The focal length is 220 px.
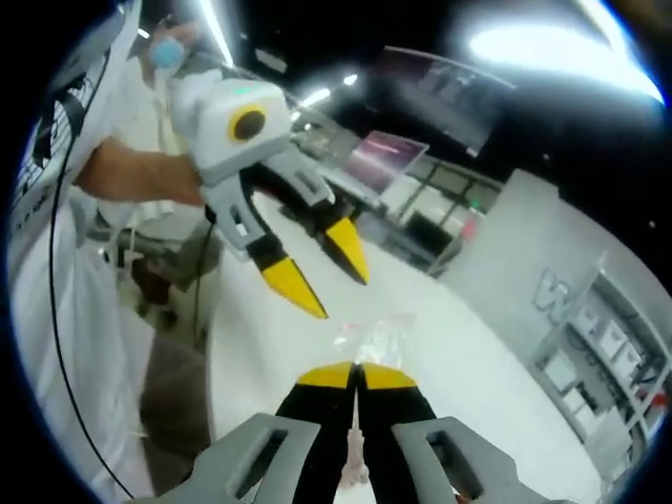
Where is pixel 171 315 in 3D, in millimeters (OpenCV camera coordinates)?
(-927, 283, 852)

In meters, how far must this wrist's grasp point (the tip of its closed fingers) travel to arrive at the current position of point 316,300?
0.047

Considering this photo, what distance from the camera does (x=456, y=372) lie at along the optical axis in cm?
32.4

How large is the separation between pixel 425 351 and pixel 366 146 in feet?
2.536

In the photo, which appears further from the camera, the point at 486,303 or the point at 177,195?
the point at 486,303

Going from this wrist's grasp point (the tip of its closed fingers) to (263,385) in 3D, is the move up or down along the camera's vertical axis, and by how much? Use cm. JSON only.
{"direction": "down", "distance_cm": 3.5}

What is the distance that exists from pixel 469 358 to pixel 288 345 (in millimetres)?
428

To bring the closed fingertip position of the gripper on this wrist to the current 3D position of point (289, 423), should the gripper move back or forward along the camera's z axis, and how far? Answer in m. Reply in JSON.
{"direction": "back", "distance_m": 0.074}

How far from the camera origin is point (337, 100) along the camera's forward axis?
3.927 metres

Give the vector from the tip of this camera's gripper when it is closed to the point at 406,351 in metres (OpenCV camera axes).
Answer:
(0.069, 0.074, 0.166)

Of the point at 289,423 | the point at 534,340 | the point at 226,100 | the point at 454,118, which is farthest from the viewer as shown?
the point at 534,340

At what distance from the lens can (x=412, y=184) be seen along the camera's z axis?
440.4cm

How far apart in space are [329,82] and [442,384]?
5.133 m

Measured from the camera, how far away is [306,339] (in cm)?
20.3

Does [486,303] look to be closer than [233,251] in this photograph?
No

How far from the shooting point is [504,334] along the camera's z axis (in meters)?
2.043

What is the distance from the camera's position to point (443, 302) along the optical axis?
0.758m

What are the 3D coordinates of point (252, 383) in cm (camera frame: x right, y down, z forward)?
(-6.9, 8.7, 12.9)

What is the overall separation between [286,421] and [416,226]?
3.554 meters

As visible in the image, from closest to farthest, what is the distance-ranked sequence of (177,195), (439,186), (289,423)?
(289,423), (177,195), (439,186)

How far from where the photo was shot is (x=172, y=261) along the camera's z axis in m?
0.581

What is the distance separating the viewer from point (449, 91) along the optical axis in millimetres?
523

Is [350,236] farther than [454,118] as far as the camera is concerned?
No

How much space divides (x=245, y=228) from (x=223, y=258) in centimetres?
10.4

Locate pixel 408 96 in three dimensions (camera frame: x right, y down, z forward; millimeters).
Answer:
(203, -576, 602)

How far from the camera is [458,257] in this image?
2.668 m

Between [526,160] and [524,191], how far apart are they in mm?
498
